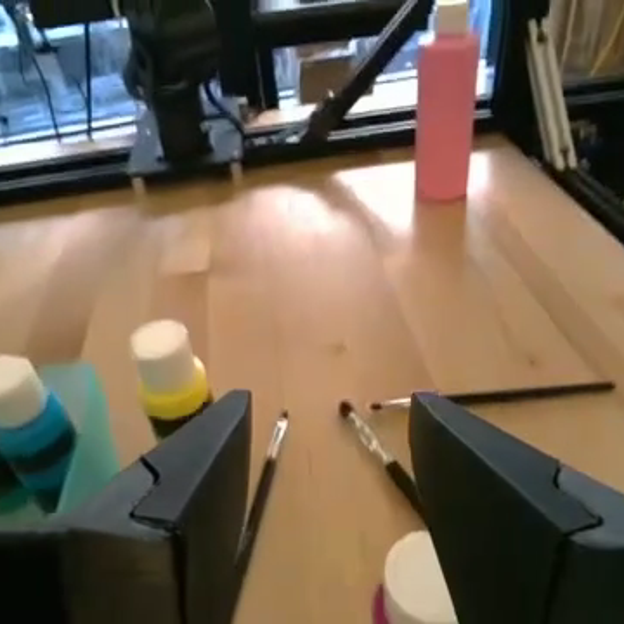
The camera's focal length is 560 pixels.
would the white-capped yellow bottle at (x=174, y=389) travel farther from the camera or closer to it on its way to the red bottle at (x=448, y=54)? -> Farther
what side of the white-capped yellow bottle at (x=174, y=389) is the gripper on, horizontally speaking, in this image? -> Right
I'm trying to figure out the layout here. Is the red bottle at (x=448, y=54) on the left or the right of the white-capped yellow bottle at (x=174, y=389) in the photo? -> Right
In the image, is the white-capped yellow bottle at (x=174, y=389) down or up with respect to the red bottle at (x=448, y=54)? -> Down
